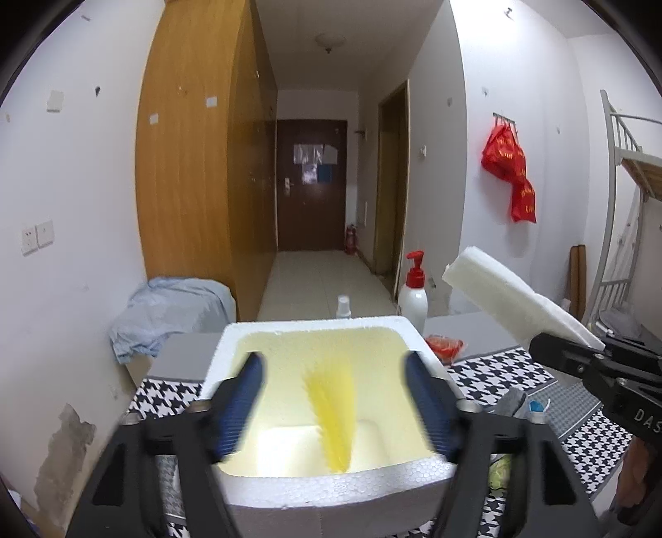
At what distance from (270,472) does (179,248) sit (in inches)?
53.98

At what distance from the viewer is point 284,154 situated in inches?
131.09

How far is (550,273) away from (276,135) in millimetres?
3754

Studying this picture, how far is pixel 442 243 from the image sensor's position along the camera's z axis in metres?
1.510

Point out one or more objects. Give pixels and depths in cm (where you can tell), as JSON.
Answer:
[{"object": "white foam box", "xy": [331, 492], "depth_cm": 9.1}, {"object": "yellow foam net", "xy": [331, 410]}]

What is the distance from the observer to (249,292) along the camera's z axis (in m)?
1.778

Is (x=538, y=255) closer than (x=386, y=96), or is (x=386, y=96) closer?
(x=538, y=255)

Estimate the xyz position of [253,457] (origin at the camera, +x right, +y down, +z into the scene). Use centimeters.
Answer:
(-8.2, 17.4, 21.0)

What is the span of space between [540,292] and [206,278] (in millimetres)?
2437

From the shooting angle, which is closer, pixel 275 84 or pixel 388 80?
pixel 388 80

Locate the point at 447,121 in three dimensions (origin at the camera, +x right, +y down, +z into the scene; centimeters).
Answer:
(71.6, -103.7, 121.8)

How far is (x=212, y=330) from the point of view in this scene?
3.679 ft

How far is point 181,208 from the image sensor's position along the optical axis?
3.808ft

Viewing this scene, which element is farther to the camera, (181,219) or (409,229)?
(409,229)

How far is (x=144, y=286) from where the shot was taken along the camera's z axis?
3.952ft

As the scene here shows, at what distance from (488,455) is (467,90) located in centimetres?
164.2

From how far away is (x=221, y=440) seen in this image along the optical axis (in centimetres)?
6.4

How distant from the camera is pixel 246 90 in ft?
4.116
